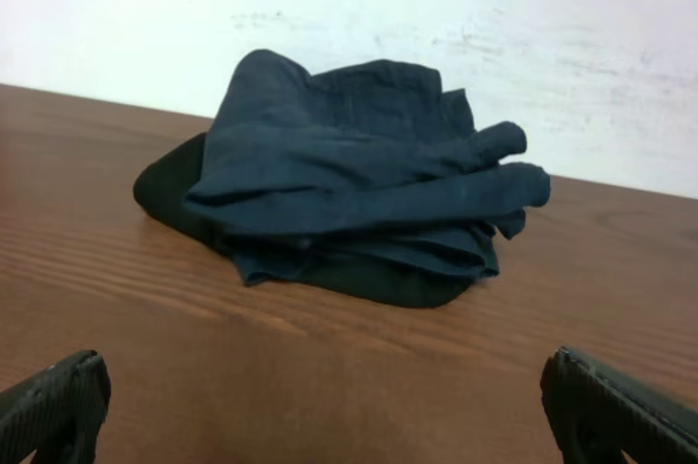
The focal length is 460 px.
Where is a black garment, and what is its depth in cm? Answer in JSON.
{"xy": [351, 171], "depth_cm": 31.7}
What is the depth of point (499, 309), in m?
0.37
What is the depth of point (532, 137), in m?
0.59
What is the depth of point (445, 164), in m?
0.33
